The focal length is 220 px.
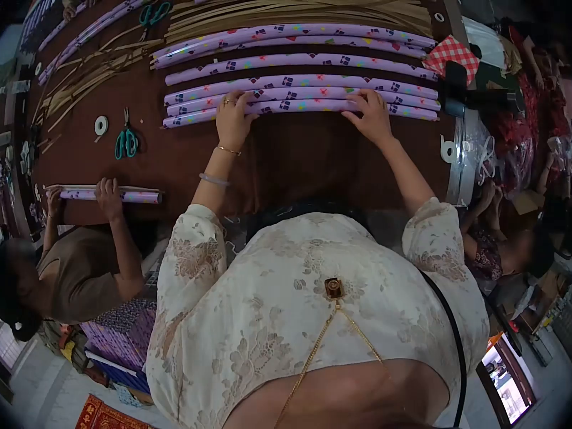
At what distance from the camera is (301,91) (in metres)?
0.437

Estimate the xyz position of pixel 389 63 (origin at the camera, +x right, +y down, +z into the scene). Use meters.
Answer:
(0.253, -0.373, 0.400)

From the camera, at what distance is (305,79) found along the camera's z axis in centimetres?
42.7

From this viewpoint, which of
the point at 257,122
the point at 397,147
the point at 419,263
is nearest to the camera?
the point at 419,263

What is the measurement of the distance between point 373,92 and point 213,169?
0.373 meters

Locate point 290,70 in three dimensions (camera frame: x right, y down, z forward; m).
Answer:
(0.011, -0.326, 0.420)

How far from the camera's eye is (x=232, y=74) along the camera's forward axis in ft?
1.384

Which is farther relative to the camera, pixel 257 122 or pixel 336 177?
pixel 336 177

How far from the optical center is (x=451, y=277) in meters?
0.203

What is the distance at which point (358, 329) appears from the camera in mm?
173

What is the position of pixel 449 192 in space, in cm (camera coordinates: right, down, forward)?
(50.9, -7.0, 54.2)

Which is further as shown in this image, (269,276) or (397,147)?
(397,147)

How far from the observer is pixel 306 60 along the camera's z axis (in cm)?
40.4

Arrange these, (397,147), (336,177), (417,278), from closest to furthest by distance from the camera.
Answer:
(417,278), (397,147), (336,177)

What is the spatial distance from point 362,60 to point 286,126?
251mm

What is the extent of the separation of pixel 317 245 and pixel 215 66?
1.505 feet

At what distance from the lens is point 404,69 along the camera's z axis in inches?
15.77

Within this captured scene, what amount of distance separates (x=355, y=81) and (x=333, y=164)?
8.43 inches

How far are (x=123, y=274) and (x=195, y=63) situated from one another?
654 millimetres

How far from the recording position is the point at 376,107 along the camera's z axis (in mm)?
400

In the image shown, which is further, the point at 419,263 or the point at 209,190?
the point at 209,190

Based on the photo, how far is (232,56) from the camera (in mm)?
420

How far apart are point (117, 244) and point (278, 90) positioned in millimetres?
643
